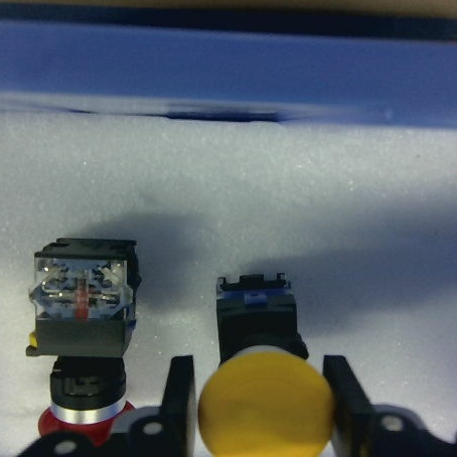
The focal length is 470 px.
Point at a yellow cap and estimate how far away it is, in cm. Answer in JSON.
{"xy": [266, 404], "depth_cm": 12.9}
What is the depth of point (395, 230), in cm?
20.1
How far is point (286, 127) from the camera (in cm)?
19.1
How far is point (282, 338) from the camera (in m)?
0.16
